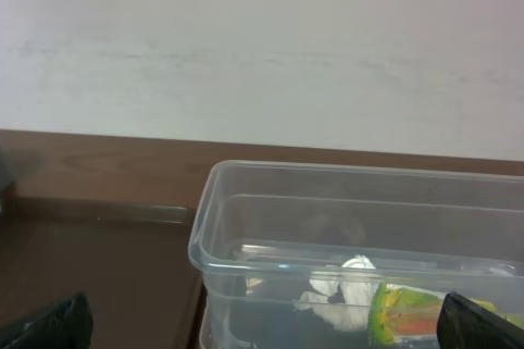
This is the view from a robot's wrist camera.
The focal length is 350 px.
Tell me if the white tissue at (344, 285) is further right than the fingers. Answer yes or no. yes
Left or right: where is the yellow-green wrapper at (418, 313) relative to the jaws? right
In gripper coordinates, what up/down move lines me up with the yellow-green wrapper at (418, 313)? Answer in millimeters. 113 millimeters down
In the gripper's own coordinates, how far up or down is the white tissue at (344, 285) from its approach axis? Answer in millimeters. 80 millimeters down
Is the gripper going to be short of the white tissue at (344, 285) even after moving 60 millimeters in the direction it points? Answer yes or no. yes
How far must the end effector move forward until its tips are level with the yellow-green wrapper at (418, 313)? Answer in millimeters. 124 millimeters
